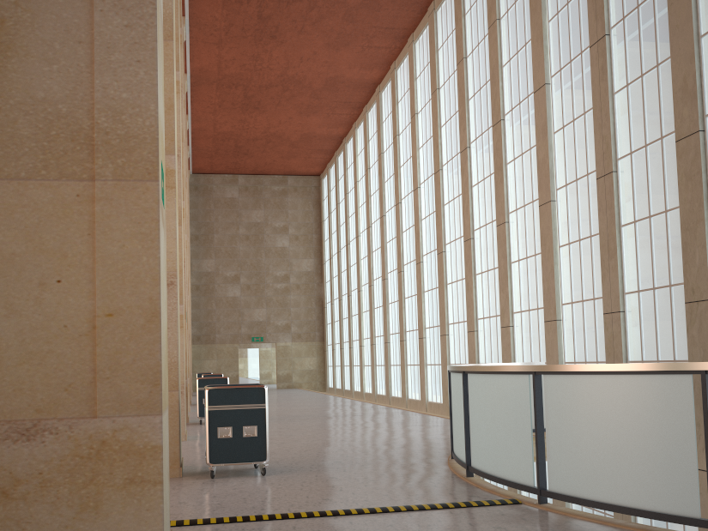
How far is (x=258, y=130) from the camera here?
50538mm

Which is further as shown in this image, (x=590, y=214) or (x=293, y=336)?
(x=293, y=336)

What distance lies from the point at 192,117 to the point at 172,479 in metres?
38.0

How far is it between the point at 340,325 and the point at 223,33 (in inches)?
966

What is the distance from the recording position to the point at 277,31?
35.9m

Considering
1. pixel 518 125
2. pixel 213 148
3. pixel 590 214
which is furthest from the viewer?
pixel 213 148

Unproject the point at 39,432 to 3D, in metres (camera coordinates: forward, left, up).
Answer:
(6.28, 2.65, -1.41)

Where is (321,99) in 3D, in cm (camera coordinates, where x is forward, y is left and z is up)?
(4522, 192, 968)

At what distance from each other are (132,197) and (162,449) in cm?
223

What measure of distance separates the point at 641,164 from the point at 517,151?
23.5 ft

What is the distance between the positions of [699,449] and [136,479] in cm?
1320

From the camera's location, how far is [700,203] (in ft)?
52.3

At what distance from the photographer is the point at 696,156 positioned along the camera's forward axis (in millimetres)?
16112

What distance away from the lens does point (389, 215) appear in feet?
136

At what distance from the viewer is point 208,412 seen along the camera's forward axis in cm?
1253

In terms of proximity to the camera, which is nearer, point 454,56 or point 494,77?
point 494,77

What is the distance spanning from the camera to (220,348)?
59.5 meters

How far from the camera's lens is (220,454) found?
12484 mm

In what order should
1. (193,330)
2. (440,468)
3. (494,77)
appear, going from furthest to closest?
1. (193,330)
2. (494,77)
3. (440,468)

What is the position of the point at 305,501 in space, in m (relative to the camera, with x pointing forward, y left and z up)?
(10.14, 0.65, -3.21)

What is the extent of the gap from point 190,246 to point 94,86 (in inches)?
2142

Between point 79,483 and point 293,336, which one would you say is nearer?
point 79,483

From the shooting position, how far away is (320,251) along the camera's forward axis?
6224 cm
